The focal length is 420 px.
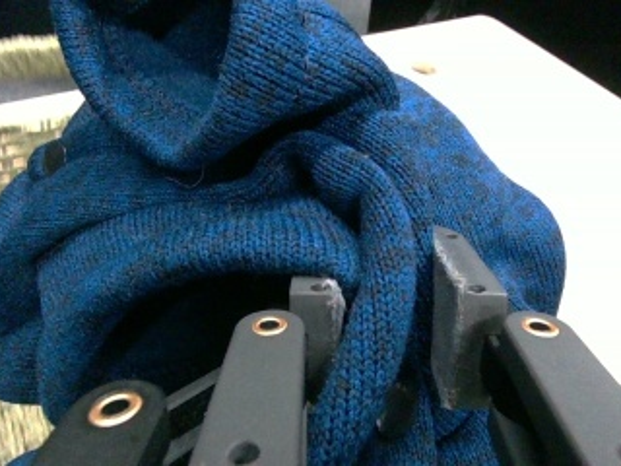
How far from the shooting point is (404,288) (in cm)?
8.1

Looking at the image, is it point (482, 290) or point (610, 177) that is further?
point (610, 177)

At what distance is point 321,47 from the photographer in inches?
3.39

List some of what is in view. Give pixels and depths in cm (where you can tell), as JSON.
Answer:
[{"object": "blue knit", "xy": [381, 321], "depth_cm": 7.9}, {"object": "garment", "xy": [251, 166]}]

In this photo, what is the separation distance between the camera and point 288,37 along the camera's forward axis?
0.268 ft

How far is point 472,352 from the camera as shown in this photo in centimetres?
7.9

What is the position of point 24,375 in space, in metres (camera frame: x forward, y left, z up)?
(0.121, 0.078, -0.039)

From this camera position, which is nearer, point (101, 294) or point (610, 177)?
point (101, 294)

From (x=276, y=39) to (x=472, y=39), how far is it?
2.208 feet

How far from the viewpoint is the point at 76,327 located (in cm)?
9.1

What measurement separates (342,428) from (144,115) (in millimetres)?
80

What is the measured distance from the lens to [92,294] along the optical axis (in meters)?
0.089

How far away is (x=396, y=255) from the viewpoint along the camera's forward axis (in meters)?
0.083

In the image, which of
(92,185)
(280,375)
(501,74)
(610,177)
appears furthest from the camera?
(501,74)

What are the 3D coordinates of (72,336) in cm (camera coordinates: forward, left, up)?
(9.1, 5.0, -2.2)

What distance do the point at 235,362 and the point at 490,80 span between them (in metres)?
0.609

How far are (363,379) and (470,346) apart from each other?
2.2 centimetres

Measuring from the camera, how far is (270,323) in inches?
2.94
